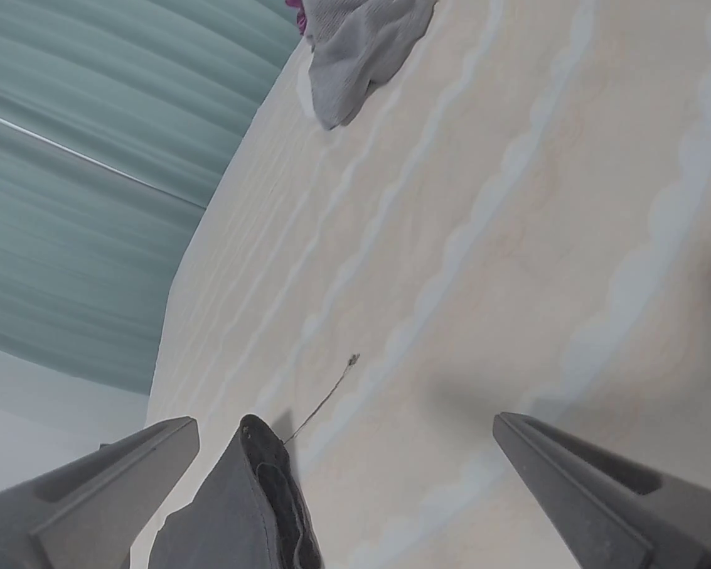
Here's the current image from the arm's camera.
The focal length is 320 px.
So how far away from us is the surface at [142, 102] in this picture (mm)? ~1139 millimetres
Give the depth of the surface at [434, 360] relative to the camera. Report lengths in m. ~0.149 metres
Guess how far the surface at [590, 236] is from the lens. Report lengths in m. ~0.106 metres
